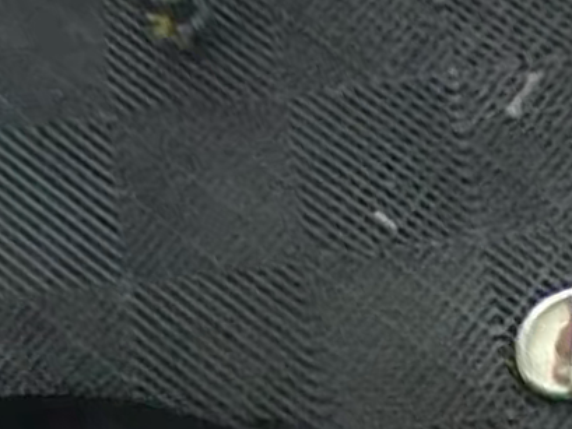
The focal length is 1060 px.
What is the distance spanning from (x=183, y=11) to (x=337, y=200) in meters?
0.26

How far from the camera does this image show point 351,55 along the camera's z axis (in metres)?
1.19

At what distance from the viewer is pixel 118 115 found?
1179 millimetres

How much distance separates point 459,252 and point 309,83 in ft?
0.82

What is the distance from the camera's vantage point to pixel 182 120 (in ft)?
3.85

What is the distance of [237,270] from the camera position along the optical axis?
1159 mm

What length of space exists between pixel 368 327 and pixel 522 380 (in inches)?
6.84

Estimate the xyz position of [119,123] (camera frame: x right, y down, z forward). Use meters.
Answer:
(-0.180, -0.099, 1.179)

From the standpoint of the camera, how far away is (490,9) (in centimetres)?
118.8

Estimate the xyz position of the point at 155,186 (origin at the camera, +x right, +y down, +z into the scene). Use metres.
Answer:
(-0.141, -0.030, 1.172)

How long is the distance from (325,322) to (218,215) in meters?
0.16

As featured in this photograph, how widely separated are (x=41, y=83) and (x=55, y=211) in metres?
0.14

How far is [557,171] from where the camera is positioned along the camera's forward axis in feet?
3.78

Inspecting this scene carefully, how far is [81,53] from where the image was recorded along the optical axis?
3.860 ft

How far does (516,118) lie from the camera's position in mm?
1171

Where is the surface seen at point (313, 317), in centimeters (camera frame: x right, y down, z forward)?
(3.0, 11.2, 114.5)

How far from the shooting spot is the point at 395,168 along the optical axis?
1.16m

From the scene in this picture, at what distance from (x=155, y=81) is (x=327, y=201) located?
0.737 feet
